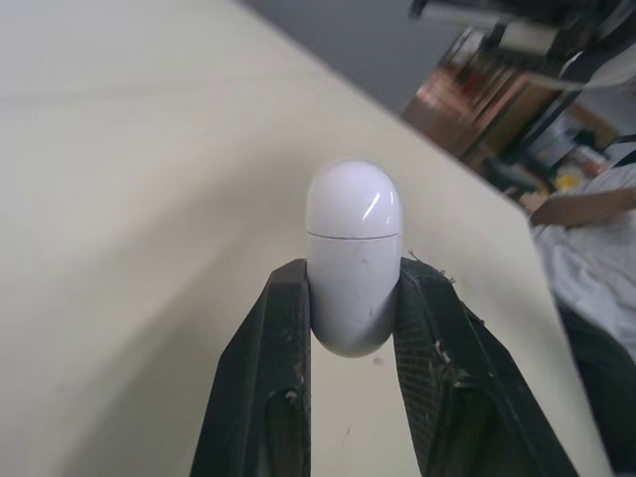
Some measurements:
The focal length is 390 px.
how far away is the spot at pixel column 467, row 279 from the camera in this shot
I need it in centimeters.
33.3 centimeters

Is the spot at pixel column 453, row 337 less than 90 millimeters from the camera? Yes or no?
yes

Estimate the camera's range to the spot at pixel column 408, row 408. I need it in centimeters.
7.5 centimeters

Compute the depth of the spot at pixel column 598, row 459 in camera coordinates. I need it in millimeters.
250 millimeters

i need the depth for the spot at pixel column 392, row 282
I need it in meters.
0.081 meters

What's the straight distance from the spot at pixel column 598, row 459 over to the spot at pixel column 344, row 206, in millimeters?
288 millimeters

